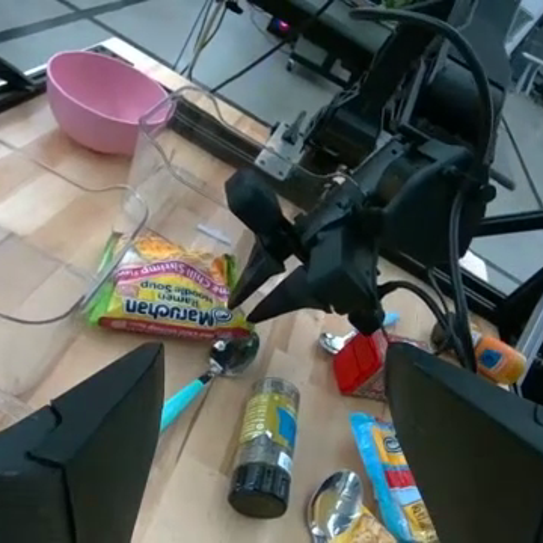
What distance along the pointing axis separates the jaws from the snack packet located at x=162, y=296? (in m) 0.303
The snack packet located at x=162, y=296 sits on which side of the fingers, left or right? left
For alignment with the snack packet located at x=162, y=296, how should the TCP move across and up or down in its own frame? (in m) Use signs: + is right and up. (-0.075, -0.109)
